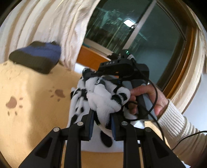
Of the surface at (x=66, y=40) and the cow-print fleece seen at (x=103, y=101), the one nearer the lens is the cow-print fleece seen at (x=103, y=101).
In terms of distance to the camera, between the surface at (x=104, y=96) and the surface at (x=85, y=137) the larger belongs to the surface at (x=104, y=96).
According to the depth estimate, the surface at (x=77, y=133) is 60 millimetres from the camera.
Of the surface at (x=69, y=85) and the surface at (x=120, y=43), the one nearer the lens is the surface at (x=69, y=85).
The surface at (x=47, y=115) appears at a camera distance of 144 millimetres.
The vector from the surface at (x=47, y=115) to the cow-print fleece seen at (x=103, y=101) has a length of 141 millimetres.
